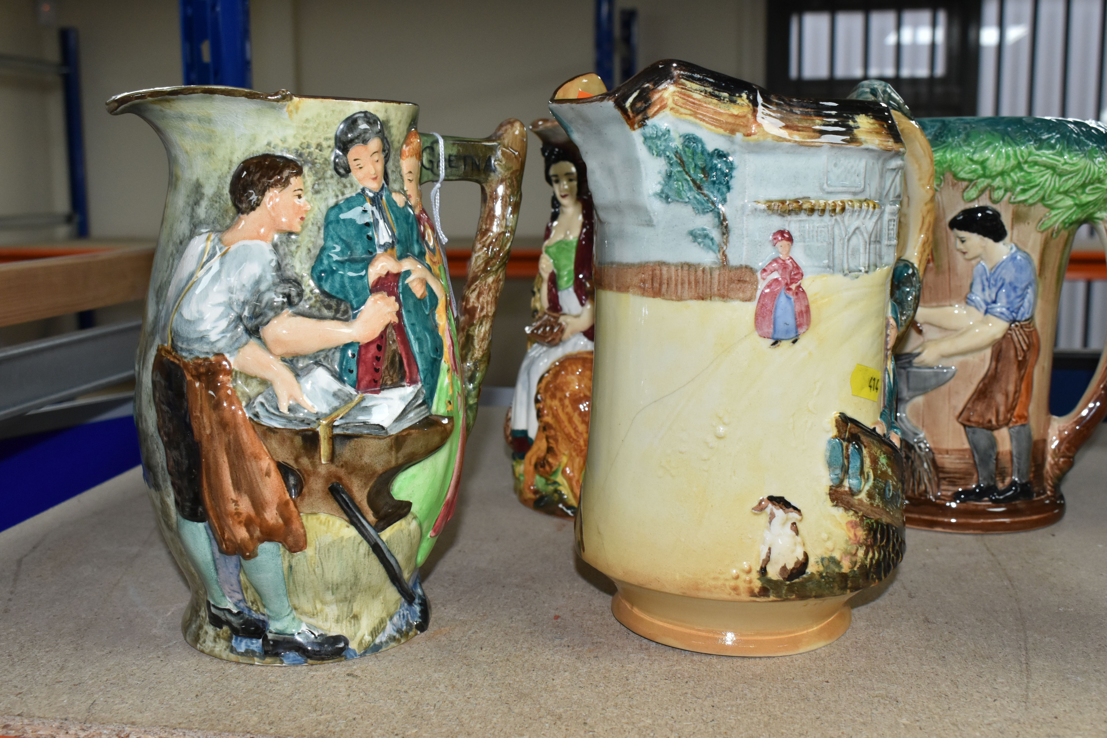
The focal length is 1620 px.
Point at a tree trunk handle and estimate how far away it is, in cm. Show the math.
Location: (488, 238)
Edge pixels: (470, 426), (504, 121)
Size in pixels = sqrt((504 - 470)**2 + (426 - 121)**2) = 307 px
Real size ~ 12.0 cm
Depth = focal length * real size / size in pixels = 1620 * 12.0 / 307 = 63.3 cm
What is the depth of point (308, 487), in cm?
56.1
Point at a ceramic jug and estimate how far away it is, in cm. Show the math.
Location: (745, 353)
Edge pixels: (741, 654), (745, 83)
Size in pixels = sqrt((745 - 741)**2 + (654 - 83)**2) = 571 px
Real size ~ 20.0 cm
Depth = focal length * real size / size in pixels = 1620 * 20.0 / 571 = 56.7 cm
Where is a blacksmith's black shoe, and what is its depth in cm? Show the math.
Location: (304, 644)
Edge pixels: (261, 642), (349, 646)
Size in pixels = sqrt((349 - 261)**2 + (646 - 642)**2) = 88 px
Real size ~ 3.2 cm
Depth = focal length * real size / size in pixels = 1620 * 3.2 / 88 = 58.9 cm
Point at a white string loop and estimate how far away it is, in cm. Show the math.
Location: (436, 189)
Edge pixels: (438, 241), (439, 135)
Size in pixels = sqrt((439 - 438)**2 + (241 - 135)**2) = 106 px
Real size ~ 4.2 cm
Depth = focal length * real size / size in pixels = 1620 * 4.2 / 106 = 64.2 cm
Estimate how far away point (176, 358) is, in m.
0.556
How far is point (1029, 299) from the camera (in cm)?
70.5
